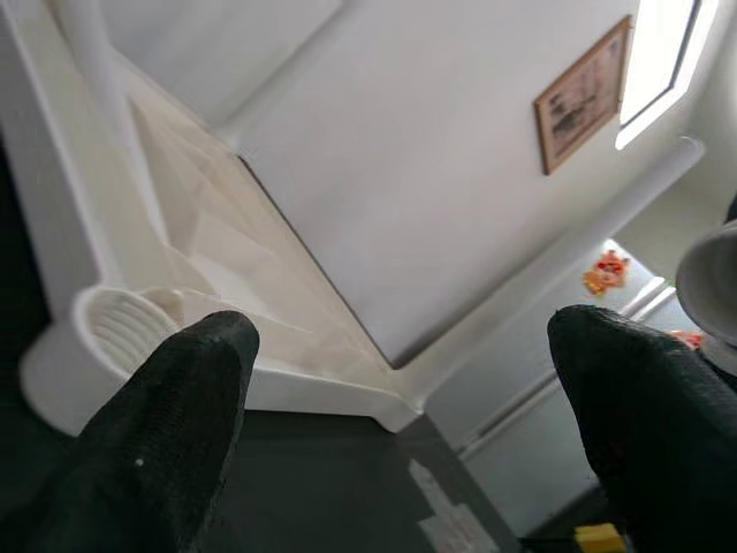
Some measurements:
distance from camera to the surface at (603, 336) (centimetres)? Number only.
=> 8.1
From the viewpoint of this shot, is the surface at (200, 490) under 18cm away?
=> Yes.
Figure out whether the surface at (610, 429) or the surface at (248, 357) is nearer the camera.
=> surface at (610, 429)
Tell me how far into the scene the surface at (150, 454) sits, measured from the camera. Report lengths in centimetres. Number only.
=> 6.0
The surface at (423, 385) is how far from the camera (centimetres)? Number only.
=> 50.7
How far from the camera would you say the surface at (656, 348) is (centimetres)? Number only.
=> 7.1
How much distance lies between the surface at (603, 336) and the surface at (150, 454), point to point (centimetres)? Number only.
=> 7.2
